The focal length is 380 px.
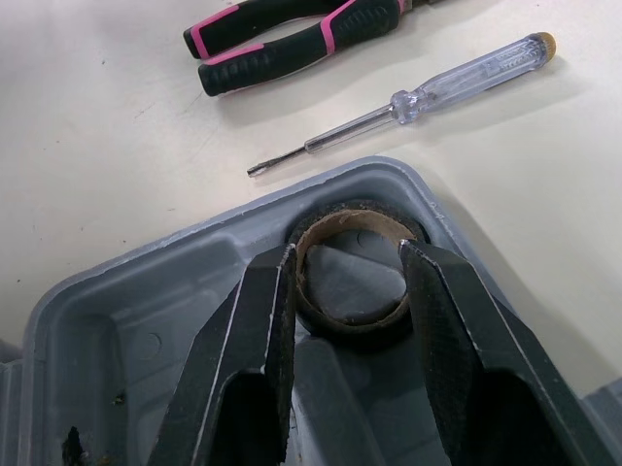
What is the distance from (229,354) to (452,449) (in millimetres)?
44

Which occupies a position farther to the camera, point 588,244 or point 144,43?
point 144,43

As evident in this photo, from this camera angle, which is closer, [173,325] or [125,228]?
[173,325]

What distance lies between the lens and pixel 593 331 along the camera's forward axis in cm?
10.4

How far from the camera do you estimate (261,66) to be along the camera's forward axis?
16.1cm

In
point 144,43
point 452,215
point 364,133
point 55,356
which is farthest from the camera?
point 144,43

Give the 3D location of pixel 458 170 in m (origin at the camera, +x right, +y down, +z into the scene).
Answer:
(0.053, -0.023, 0.138)

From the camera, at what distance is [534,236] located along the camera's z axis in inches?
4.76

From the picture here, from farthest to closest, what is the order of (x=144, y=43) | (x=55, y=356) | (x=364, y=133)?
(x=144, y=43), (x=364, y=133), (x=55, y=356)

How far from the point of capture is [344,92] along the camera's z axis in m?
0.166

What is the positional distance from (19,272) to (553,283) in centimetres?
18.5

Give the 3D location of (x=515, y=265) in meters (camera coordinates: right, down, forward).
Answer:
(0.062, 0.010, 0.116)

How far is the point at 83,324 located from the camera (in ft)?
0.366

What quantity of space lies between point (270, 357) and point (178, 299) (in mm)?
69

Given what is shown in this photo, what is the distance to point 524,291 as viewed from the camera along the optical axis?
11.1cm

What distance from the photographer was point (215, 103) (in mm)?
175

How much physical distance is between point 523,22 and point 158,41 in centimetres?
18.3

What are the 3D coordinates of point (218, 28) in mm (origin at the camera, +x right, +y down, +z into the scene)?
(-44, -97, 181)

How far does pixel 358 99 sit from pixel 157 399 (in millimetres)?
133

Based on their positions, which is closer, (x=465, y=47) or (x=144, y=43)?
(x=465, y=47)

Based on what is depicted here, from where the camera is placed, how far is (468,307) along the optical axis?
0.065 meters

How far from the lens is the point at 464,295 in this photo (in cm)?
6.8

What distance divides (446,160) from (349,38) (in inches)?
2.87
